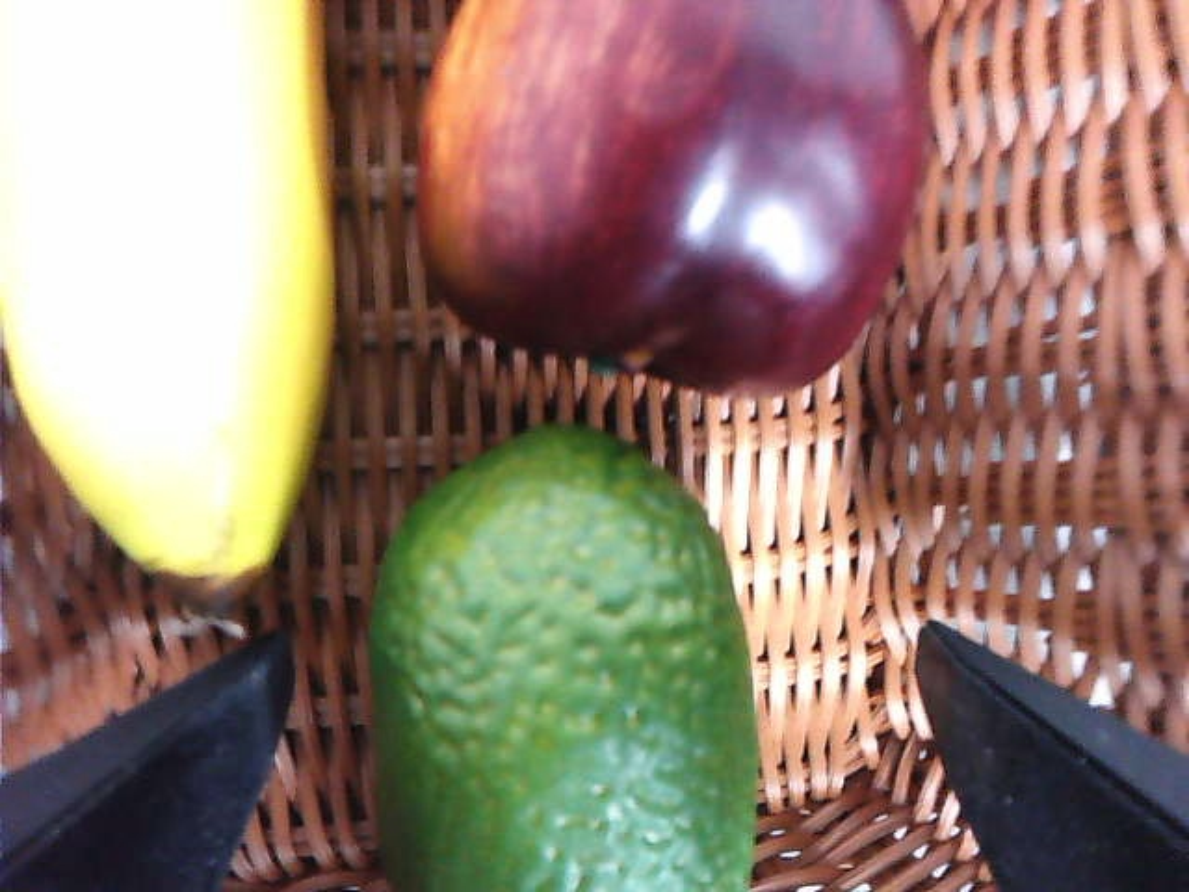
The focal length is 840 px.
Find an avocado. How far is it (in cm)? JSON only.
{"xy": [563, 707], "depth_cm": 10.1}
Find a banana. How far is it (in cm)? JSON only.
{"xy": [168, 259], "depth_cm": 10.2}
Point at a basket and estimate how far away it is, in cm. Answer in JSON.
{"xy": [979, 474], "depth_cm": 13.6}
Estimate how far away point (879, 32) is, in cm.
10.0
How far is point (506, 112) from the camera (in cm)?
9.4
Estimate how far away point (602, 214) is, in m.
0.094
